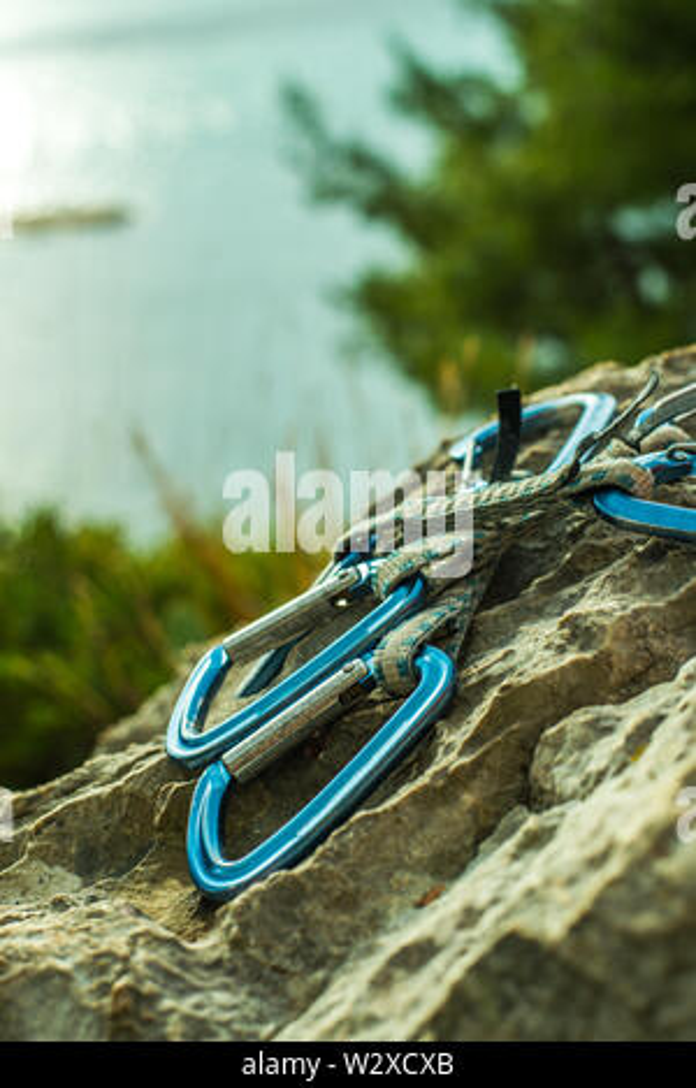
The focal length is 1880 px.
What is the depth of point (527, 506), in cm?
58.4
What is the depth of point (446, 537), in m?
0.599
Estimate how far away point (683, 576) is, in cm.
56.2
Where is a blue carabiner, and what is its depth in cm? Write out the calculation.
Position in the image: (325, 801)
Opposite edges: (193, 880), (453, 685)
Apparent size = √((453 - 193)² + (880 - 685)²) = 325 px
Real size ≈ 9.3 cm
Depth = focal length × real size / apparent size = 1880 × 9.3 / 325 = 53.8 cm
